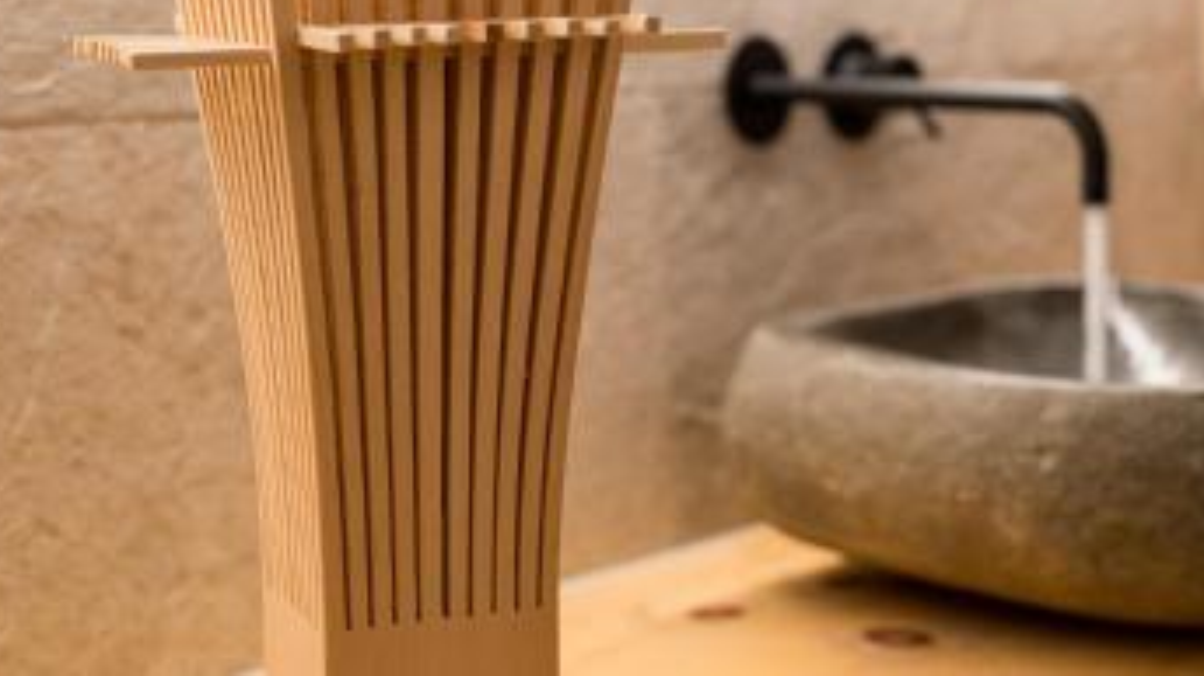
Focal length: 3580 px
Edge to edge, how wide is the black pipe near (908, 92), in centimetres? 2.4 cm
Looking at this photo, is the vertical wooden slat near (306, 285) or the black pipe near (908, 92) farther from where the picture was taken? the black pipe
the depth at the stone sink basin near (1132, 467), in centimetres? 158.7 cm
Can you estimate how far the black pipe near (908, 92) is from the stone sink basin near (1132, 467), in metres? 0.342 m
